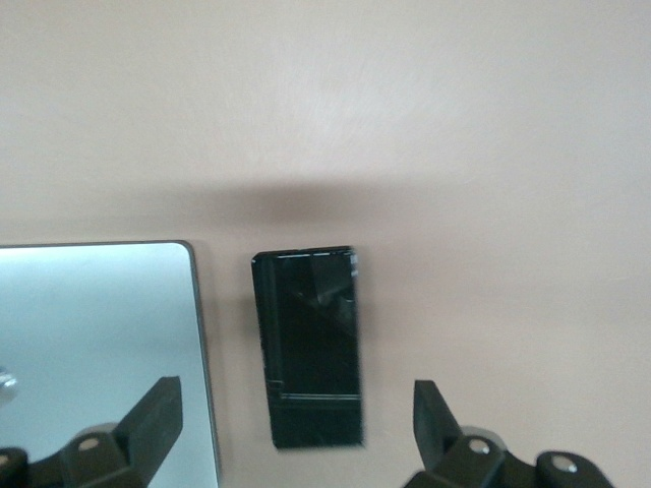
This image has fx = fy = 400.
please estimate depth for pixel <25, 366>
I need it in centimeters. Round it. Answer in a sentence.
Relative to the camera, pixel <25, 366> sits at a depth of 29 cm.
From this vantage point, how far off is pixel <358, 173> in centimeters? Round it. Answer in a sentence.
Along the camera's viewing axis, pixel <358, 173> is 27 cm out.
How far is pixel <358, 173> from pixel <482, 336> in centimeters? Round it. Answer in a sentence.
Between pixel <358, 173> and pixel <482, 336>, the distance is 15 cm.
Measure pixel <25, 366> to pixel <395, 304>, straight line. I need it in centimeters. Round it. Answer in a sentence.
The distance from pixel <25, 366> to pixel <395, 304> is 28 cm.
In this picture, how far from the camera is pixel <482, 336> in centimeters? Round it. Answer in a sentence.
Pixel <482, 336> has a depth from the camera of 29 cm.
